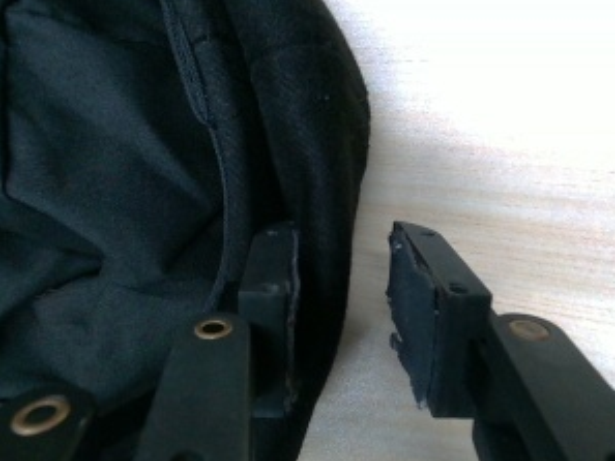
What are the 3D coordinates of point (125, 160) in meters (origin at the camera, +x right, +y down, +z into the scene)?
(-0.036, -0.014, 0.087)

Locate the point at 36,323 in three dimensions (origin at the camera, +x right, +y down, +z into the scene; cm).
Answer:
(-6.3, 2.2, 10.4)

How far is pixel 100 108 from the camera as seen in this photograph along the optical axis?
0.097 meters

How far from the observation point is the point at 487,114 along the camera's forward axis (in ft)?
0.390

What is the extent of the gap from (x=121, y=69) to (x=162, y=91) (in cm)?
2.0

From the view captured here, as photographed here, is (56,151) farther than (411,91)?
No

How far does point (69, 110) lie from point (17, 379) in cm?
6.4

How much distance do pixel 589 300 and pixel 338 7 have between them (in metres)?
0.104

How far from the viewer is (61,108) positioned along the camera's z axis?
0.099 meters

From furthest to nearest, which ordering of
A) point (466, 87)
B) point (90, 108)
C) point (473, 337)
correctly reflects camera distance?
1. point (466, 87)
2. point (90, 108)
3. point (473, 337)

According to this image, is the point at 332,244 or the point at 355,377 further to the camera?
the point at 355,377

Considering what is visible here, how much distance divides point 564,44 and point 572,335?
0.074m

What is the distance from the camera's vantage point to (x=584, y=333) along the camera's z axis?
0.383ft

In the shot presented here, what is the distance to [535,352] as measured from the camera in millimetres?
64

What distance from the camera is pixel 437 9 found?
0.120 m

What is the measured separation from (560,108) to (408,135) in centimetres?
3.8

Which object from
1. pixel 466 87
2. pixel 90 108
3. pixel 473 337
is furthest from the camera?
pixel 466 87

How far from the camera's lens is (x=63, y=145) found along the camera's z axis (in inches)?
3.78

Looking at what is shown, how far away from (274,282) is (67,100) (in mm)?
68

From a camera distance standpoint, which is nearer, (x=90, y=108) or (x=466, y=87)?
(x=90, y=108)

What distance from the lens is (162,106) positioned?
9.0cm

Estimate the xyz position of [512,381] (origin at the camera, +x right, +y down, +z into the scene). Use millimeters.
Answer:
(27, 20, 60)

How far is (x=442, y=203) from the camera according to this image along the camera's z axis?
12.5 cm
